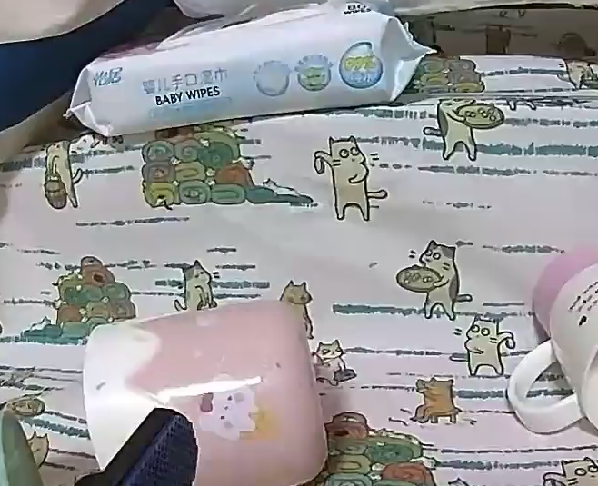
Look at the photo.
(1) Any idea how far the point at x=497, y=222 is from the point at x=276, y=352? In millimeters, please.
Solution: 171 millimeters
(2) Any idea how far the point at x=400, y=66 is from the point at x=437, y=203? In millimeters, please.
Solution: 83 millimeters
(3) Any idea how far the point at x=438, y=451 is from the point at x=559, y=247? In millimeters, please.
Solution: 148 millimeters
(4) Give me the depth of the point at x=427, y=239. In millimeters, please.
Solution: 330 millimeters
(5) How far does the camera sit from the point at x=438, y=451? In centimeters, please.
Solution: 24.8 centimeters
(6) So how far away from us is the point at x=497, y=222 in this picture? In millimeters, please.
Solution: 314 millimeters
